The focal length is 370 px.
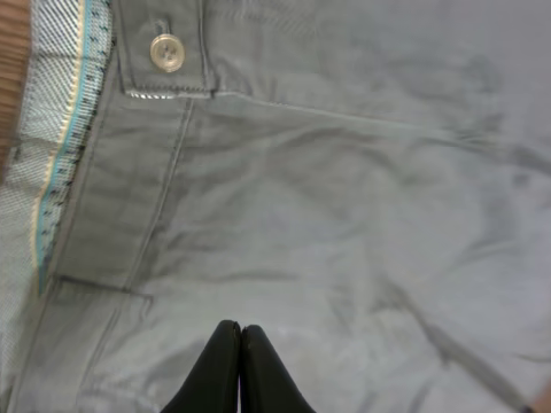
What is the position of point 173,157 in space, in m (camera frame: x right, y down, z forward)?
(-0.053, -0.025, 0.188)

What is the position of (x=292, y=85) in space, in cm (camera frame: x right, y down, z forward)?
(0.8, -6.3, 19.7)

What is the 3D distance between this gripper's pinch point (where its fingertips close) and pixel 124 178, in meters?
0.121

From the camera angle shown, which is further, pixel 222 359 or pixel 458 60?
pixel 458 60

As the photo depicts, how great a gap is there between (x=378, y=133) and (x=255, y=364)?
0.607ft

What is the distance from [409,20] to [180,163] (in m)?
0.145

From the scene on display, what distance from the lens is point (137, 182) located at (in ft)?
0.612

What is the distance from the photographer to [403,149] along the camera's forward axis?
0.238 metres

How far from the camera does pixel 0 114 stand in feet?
0.505

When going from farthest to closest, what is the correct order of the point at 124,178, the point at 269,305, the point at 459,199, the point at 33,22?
1. the point at 459,199
2. the point at 269,305
3. the point at 124,178
4. the point at 33,22

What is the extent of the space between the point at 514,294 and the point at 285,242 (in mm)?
231

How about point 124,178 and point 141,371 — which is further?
point 141,371

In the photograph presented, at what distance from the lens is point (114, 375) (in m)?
0.220

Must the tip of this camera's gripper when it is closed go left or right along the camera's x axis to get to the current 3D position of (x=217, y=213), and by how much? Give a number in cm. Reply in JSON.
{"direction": "left", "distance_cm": 2.4}

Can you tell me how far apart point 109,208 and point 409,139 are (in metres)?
0.180

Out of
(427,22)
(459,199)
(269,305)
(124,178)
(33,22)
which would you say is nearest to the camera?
(33,22)

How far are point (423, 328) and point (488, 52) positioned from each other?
0.203 meters

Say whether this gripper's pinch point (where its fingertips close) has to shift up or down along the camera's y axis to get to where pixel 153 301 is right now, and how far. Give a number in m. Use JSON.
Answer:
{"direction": "down", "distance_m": 0.022}

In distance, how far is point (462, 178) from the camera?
26.4 centimetres

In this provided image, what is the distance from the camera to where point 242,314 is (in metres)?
0.239

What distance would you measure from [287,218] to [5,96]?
0.155m

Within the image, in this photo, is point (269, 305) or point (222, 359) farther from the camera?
point (269, 305)

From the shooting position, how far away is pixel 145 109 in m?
0.175

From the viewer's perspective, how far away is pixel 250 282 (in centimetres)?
23.2

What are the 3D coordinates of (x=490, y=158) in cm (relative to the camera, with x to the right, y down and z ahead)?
(14.6, -3.2, 26.7)

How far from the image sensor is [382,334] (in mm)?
289

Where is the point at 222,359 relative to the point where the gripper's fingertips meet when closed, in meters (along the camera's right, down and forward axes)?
(-0.001, -0.005, -0.024)
